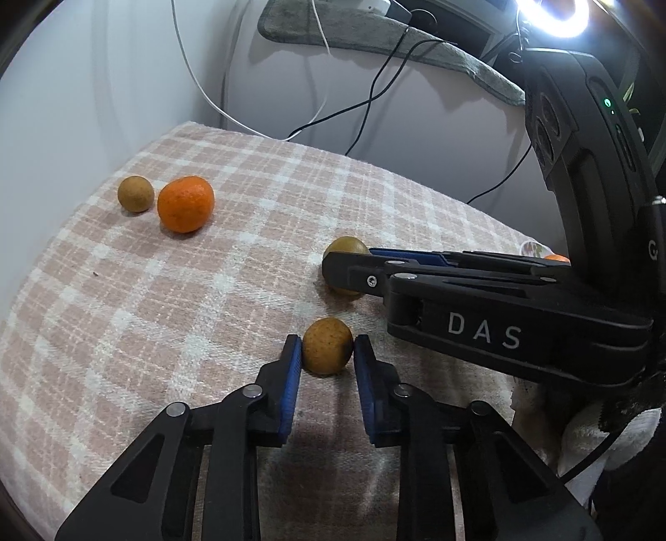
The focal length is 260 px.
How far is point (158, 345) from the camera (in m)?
0.10
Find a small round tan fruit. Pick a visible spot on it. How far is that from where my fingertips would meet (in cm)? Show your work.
Where the fingertips would meet: pixel (327, 343), depth ≈ 13.1 cm
Small round tan fruit: pixel (327, 338), depth ≈ 11.3 cm
Ahead = object depth − fingertip depth = 11.3 − 13.1 = -1.8 cm
Right of the fingertips ≈ 0.0 cm
Down from the fingertips ≈ -0.7 cm
Straight-line distance = √(ahead² + right² + down²) = √((-1.8)² + 0.0² + (-0.7)²) = 1.9 cm
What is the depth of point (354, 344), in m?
0.12
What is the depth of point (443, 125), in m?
0.33
